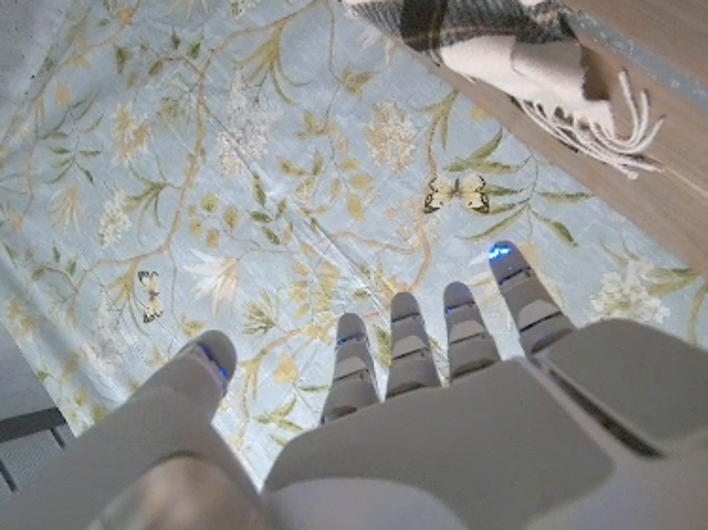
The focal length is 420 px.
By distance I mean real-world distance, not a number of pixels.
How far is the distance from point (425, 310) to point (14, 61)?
94.1 centimetres

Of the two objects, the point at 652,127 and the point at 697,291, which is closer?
the point at 652,127

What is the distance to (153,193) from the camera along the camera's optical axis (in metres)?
0.734

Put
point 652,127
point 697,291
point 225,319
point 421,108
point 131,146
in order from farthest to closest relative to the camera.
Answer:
point 131,146
point 225,319
point 421,108
point 697,291
point 652,127

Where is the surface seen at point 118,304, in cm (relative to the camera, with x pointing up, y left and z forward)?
(-6.7, 41.9, 74.6)

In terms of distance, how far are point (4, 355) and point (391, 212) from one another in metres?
1.374

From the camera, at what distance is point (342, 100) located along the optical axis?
2.023ft

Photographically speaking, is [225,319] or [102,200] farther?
[102,200]

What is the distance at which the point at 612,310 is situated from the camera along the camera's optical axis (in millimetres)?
475

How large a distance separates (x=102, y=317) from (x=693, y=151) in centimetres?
84.4

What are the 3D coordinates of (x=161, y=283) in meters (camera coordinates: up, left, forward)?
(-0.031, 0.327, 0.714)

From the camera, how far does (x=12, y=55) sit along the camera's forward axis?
0.864 meters

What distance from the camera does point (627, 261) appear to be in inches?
18.73

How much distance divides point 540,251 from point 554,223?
34 millimetres

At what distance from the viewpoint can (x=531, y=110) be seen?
0.394 m

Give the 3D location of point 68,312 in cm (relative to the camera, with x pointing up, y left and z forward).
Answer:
(-8.4, 53.6, 79.0)

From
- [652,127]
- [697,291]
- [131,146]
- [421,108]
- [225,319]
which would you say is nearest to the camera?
[652,127]

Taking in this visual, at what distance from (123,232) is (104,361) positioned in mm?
214

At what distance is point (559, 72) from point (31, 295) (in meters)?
0.963

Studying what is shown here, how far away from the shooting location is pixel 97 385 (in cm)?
75.0

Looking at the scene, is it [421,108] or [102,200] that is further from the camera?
[102,200]

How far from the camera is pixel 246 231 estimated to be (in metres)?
0.659

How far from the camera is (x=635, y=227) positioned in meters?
0.476
